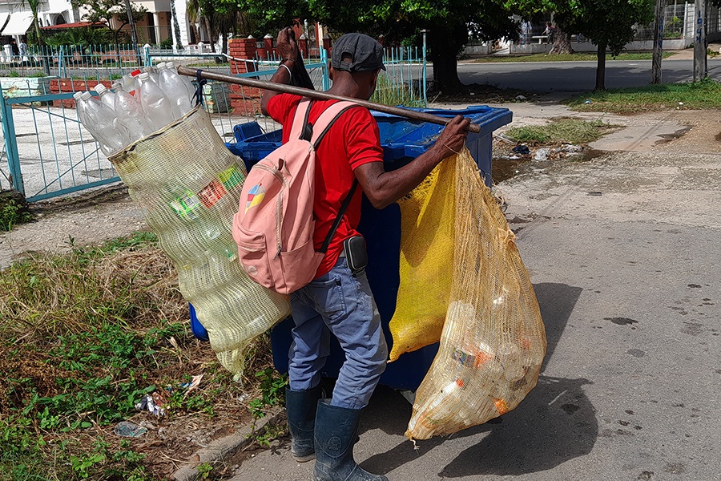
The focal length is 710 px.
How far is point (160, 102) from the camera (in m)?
2.953
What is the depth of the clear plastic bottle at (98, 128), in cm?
290.8
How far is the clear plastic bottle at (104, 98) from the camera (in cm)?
292.2
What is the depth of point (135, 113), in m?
2.912
